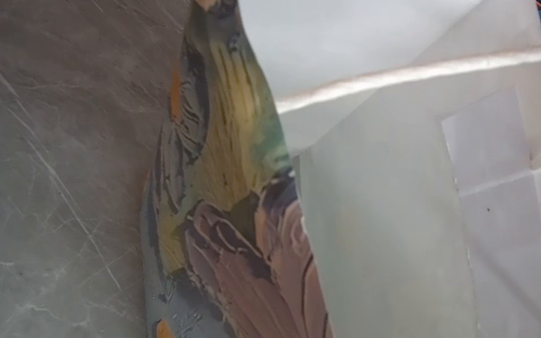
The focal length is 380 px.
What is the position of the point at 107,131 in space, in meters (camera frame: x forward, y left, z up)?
(0.342, 0.125, 0.024)

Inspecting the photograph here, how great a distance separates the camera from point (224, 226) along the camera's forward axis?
0.107m

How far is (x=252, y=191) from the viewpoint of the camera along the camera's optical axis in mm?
88

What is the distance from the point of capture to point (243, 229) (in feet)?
0.314

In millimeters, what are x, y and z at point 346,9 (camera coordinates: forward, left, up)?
(141, -28, 52)

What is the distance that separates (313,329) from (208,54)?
0.064 metres

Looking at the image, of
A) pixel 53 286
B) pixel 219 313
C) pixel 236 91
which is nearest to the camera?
pixel 236 91

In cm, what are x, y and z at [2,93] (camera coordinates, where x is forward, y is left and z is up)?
(32.4, 18.5, 4.7)

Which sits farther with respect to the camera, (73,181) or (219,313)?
(73,181)

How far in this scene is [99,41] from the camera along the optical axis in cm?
36.2

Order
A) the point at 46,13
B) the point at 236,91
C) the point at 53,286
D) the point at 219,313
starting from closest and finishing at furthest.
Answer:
the point at 236,91 < the point at 219,313 < the point at 53,286 < the point at 46,13

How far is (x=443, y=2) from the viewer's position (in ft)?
0.448

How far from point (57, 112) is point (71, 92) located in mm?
19

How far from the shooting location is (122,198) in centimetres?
32.9

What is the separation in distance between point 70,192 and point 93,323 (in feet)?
0.302

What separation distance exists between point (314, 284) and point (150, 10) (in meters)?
0.366

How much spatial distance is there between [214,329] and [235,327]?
2.2 cm

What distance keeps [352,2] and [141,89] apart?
0.861 feet

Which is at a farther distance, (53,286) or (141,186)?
(141,186)

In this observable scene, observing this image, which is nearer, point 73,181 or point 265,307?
point 265,307

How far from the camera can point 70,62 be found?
348 mm

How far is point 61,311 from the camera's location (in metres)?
0.290

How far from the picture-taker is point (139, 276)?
0.314m
